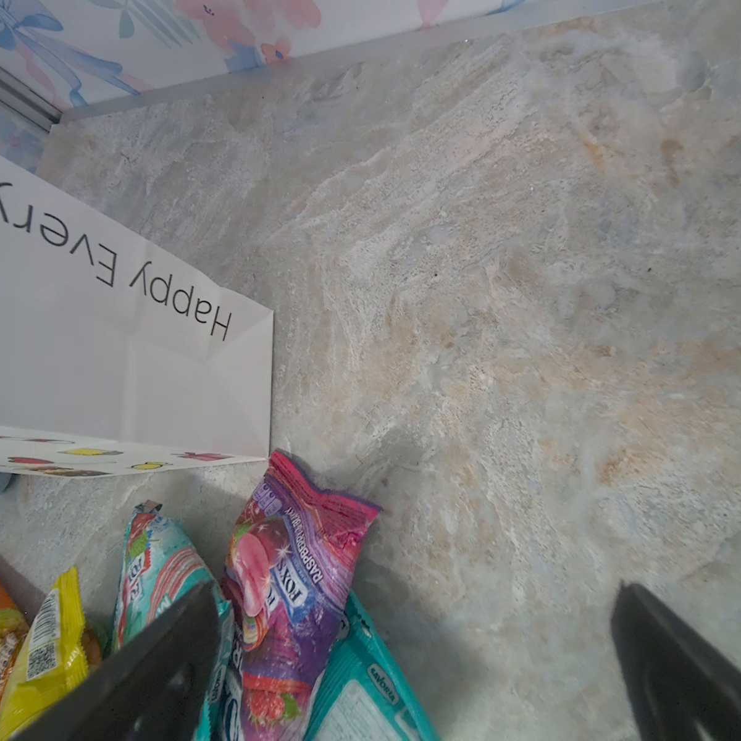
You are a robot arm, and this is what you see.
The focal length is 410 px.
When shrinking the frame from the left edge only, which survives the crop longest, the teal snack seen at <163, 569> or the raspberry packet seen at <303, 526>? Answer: the raspberry packet
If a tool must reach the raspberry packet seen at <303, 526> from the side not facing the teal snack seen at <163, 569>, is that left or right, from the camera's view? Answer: right
